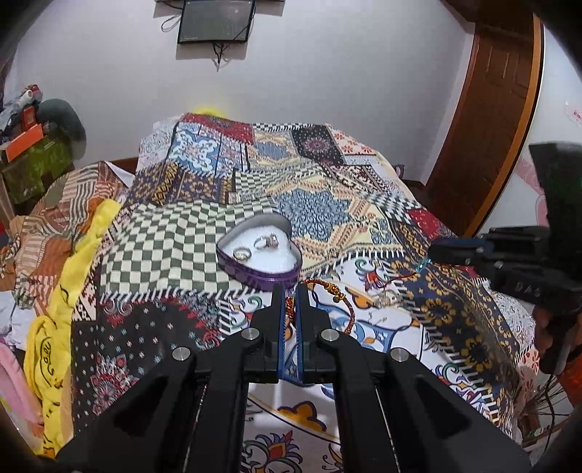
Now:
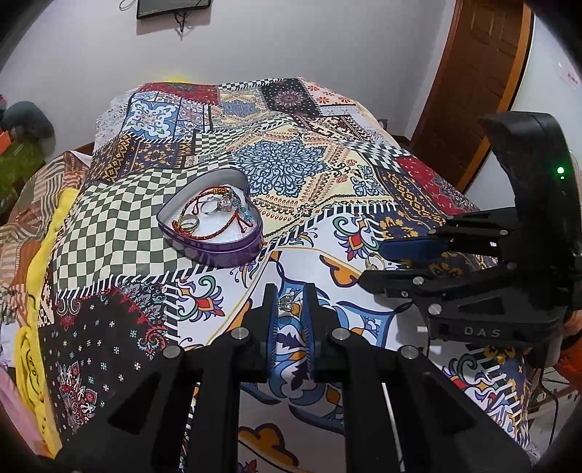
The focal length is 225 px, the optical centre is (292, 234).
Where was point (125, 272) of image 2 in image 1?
[182, 286]
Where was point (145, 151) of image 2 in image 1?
[190, 181]
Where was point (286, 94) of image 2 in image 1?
[315, 140]
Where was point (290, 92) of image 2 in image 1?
[318, 138]
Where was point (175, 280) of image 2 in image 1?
[227, 297]
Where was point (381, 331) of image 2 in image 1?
[387, 341]
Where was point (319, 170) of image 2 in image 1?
[345, 221]
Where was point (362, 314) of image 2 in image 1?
[374, 329]
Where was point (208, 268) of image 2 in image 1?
[255, 291]
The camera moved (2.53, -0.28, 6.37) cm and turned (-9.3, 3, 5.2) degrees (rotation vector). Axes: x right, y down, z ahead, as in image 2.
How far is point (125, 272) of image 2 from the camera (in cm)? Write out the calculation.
Same point in image 1: (182, 286)
Lens distortion: too large to triangulate
Depth ≈ 16.9 cm
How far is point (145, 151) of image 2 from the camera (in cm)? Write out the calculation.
Same point in image 1: (190, 181)
Lens distortion: too large to triangulate
Depth ≈ 33.3 cm
